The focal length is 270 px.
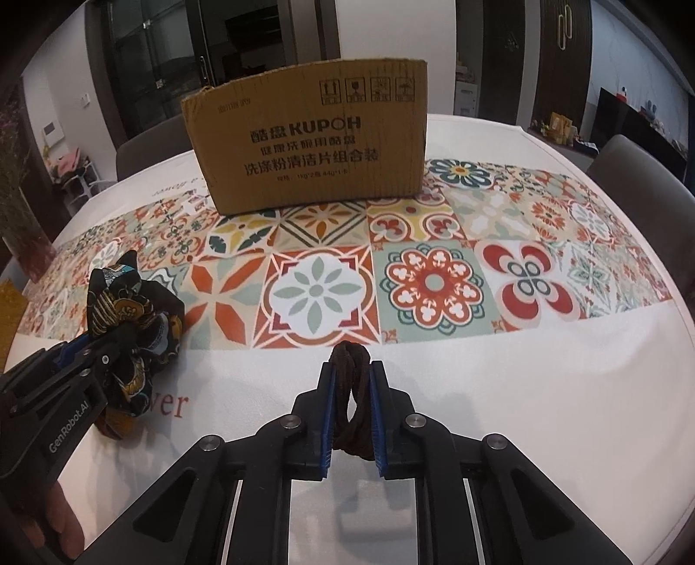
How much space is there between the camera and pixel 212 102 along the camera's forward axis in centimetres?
16.9

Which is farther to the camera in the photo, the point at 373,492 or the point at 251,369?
the point at 251,369

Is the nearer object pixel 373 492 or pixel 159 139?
pixel 373 492

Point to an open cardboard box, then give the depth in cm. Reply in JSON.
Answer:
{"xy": [309, 157], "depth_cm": 22.7}

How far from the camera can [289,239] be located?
0.800ft

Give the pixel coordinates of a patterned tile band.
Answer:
(317,296)

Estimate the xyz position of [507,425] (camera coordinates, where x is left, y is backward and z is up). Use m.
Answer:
(-0.094, -0.129, -0.076)

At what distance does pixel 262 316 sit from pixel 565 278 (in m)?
0.27

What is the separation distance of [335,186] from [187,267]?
6.79 inches

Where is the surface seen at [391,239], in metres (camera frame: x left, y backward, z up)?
(-0.035, -0.233, 0.053)

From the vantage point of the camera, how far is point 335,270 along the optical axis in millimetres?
214

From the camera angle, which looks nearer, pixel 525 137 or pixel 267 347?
pixel 267 347

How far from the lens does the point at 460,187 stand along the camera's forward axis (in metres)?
0.29

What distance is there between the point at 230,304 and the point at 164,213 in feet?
0.88

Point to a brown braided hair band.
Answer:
[350,391]

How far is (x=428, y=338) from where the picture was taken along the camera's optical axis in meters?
0.17

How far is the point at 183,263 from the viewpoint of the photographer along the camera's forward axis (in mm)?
241

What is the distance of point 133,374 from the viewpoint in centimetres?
12.3

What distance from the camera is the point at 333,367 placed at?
0.376 feet

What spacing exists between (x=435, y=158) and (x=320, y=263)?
0.26 metres
